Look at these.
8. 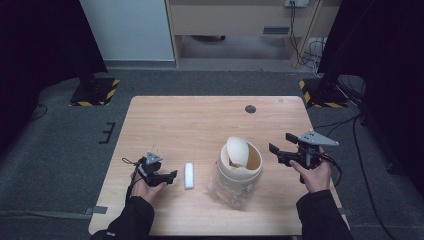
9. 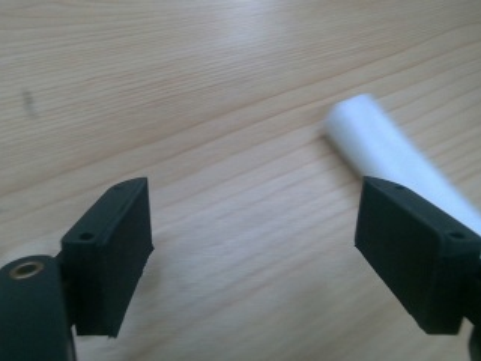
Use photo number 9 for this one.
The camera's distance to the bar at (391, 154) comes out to 14.1 centimetres.
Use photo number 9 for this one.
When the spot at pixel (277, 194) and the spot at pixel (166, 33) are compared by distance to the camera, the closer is the spot at pixel (277, 194).
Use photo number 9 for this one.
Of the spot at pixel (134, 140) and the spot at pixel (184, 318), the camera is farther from the spot at pixel (134, 140).
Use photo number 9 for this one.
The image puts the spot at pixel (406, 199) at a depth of 8.5 centimetres.
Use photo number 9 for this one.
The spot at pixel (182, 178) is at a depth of 13.8 centimetres.
